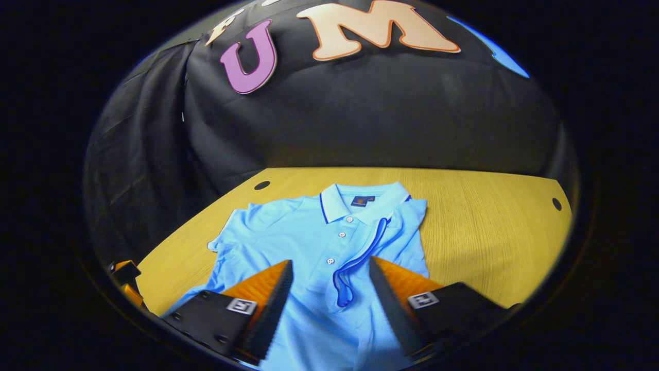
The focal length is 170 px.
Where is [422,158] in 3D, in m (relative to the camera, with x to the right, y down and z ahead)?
(0.218, -0.083, 0.338)

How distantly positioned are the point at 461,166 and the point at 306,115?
0.412m

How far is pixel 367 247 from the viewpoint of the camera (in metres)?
0.184

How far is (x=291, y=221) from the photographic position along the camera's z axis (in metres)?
0.287

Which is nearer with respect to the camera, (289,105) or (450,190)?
(450,190)

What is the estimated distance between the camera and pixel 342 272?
6.31 inches

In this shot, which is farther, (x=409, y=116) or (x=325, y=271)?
(x=409, y=116)

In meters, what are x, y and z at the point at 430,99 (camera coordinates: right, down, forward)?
(0.212, -0.215, 0.247)

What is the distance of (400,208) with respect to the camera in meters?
0.225

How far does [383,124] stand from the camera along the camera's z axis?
1.073 feet

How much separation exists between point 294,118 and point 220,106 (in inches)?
13.41

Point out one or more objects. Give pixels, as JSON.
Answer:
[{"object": "table", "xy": [489, 227]}]

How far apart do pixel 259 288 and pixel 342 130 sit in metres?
0.380

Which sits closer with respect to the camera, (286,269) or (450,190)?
(286,269)

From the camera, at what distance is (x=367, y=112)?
322 mm

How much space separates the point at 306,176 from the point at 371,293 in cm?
36.8

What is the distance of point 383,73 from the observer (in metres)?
0.251

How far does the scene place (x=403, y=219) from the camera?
0.207 meters
